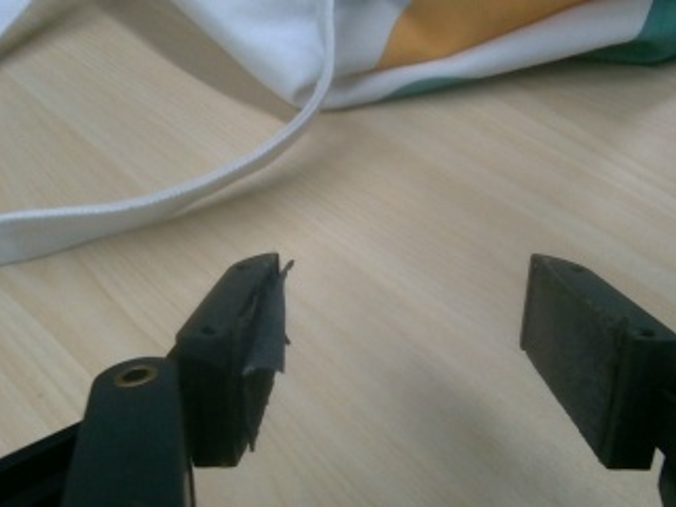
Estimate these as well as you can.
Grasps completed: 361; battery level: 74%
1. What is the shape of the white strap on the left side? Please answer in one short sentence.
It is a long, narrow band that forms a curve.
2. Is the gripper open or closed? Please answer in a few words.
The gripper is open.
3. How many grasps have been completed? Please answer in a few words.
361 grasps
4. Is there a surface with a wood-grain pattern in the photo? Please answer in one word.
Yes
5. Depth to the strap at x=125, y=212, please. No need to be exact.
17 centimeters
